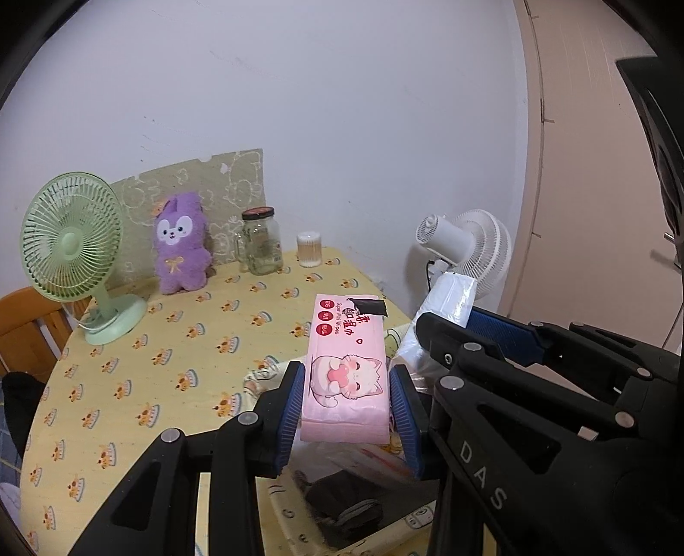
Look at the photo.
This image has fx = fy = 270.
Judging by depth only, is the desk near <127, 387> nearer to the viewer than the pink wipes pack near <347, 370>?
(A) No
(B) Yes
A

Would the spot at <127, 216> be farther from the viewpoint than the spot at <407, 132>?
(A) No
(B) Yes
A

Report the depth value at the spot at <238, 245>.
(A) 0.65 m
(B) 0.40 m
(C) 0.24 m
A

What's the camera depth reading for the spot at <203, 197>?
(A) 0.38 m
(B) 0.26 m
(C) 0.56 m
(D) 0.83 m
C

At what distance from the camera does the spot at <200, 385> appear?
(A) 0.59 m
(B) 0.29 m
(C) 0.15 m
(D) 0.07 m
B

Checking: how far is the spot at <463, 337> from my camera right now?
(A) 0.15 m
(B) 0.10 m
B

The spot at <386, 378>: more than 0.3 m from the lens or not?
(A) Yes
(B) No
B

